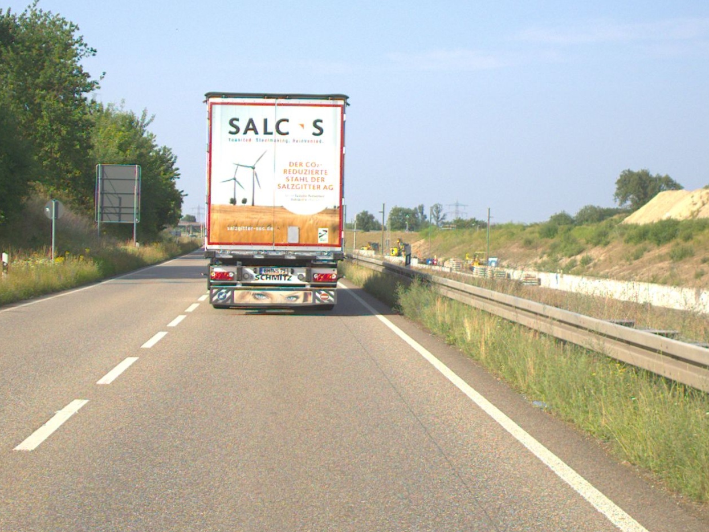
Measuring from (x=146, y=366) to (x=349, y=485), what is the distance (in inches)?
416

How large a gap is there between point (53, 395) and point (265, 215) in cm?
1642

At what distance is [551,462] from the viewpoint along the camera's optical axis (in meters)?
13.5

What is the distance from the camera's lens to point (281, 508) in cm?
1104

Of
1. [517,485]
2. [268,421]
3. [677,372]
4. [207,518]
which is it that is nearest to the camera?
[207,518]

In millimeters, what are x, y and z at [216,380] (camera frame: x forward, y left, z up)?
(20425, 1440, -1194)

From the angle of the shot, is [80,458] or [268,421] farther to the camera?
[268,421]

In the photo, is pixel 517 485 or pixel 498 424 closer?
pixel 517 485

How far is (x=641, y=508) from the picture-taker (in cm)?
1124

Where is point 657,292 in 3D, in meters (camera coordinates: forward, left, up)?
(18.27, -2.83, -0.25)

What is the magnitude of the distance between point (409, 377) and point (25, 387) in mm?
4329

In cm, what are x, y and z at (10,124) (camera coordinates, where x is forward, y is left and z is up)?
(7455, 1320, 540)

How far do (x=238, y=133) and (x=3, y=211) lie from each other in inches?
1395

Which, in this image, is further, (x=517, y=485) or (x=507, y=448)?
(x=507, y=448)

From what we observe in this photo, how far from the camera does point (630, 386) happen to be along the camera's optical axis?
48.6ft

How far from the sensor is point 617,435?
47.1 ft

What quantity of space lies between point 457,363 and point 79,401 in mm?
7034

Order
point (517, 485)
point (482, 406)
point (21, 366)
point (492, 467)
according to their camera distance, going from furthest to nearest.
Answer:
point (21, 366) > point (482, 406) > point (492, 467) > point (517, 485)

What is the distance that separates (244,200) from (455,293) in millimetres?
4203

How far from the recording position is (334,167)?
115 feet

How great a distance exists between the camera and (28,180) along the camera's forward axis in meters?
73.8

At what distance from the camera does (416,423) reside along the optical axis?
636 inches

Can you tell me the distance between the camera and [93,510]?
35.6 feet
